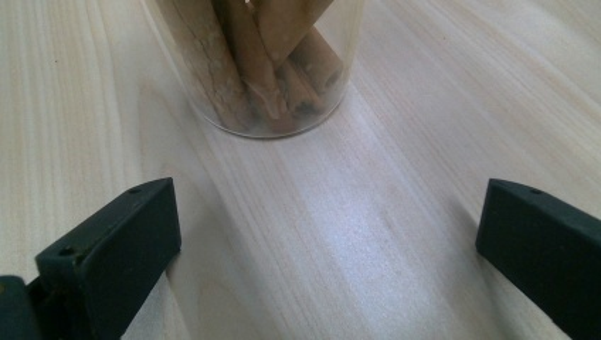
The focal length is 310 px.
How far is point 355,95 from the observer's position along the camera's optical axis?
12.3 centimetres

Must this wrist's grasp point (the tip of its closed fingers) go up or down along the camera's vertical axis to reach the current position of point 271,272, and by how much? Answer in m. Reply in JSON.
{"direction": "down", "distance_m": 0.025}

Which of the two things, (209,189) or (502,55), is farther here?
(502,55)

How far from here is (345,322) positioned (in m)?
0.09

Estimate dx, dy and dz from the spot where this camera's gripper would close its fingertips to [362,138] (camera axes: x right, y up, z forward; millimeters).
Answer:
(14, 18, 2)

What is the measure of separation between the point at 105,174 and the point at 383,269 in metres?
0.10

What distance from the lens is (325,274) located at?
92 millimetres

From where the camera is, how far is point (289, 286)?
0.298ft

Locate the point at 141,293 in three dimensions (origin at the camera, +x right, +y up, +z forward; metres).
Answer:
(-0.035, -0.027, 0.067)

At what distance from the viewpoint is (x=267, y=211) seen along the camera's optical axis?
10.1 centimetres

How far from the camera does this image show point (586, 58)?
5.22 inches

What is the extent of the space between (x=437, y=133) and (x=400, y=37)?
0.172 feet

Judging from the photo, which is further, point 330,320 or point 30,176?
point 30,176

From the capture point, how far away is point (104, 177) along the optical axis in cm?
10.7

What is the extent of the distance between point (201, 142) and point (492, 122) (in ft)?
0.36

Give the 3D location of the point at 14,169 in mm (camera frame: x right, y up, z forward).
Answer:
(-101, 0, 109)

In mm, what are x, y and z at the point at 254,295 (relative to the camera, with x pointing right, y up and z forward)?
(-13, -37, 90)

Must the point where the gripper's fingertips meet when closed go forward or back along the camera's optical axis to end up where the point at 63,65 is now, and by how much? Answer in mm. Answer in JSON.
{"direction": "forward", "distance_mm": 18}

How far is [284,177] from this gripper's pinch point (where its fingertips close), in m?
0.02

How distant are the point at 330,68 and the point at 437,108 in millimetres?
49

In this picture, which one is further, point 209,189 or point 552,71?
point 552,71

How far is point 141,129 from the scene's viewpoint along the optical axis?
11.6 centimetres

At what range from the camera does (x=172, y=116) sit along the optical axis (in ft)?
0.39

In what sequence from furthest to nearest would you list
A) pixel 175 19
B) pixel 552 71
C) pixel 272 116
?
pixel 552 71 > pixel 272 116 > pixel 175 19

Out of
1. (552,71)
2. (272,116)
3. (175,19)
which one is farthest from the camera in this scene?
(552,71)

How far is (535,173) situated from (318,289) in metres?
0.09

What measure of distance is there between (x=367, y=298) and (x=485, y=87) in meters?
0.10
